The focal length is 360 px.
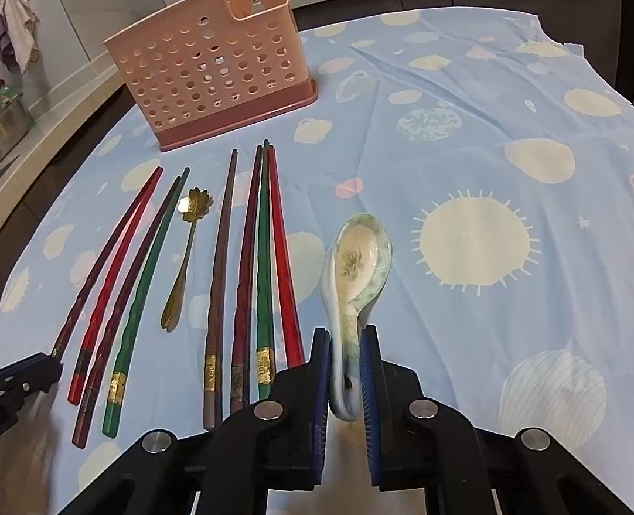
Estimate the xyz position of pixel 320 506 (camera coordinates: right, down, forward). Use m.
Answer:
(-0.001, 0.098, 0.119)

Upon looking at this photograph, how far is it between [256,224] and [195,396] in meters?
0.118

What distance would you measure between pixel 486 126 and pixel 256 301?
8.07 inches

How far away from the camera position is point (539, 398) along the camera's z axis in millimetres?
119

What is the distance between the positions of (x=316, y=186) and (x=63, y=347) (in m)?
0.226

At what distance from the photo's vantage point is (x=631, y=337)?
0.116 meters

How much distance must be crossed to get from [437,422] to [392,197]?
0.166m

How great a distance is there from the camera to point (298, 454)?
0.066 metres

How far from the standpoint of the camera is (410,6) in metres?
0.661

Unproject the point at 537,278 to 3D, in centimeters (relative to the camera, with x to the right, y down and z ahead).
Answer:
(10.7, 1.1, 15.4)

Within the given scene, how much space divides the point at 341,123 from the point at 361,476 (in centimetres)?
26.0

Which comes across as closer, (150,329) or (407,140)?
(150,329)

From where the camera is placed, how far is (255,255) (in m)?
0.220

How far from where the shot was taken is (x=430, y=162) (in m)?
0.228

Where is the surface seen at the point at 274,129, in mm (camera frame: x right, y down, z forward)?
(-41, -118, 321)

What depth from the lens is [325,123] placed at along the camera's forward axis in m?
0.299

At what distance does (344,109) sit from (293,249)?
162 mm

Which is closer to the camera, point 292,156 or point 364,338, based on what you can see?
point 364,338

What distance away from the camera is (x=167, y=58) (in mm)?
287

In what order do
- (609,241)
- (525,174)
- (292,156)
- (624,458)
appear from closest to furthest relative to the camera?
(624,458), (609,241), (525,174), (292,156)

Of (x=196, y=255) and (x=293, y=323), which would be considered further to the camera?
(x=196, y=255)

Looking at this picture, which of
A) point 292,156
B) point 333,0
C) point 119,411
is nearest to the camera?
point 119,411

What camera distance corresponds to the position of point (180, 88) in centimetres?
31.3
